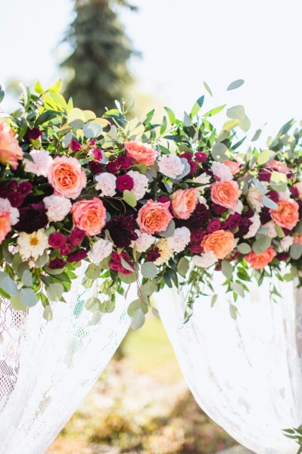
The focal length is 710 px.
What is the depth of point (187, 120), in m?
1.599
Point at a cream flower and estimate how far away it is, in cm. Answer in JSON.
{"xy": [32, 244], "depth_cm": 136.9}
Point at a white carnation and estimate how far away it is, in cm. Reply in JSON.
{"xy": [138, 184], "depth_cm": 146.7}
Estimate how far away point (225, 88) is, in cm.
156.1
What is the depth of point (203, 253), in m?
1.646
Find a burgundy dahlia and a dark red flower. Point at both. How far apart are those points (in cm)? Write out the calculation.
Burgundy dahlia: pixel (122, 230), depth ≈ 144.4 cm
Dark red flower: pixel (32, 218), depth ≈ 133.8 cm
Offset in the image plane ≈ 16.9 cm
Depth offset = 144.4 - 133.8 = 10.6 cm
Straight-line distance = √(offset in the image plane² + depth offset²) = √(16.9² + 10.6²) = 19.9 cm
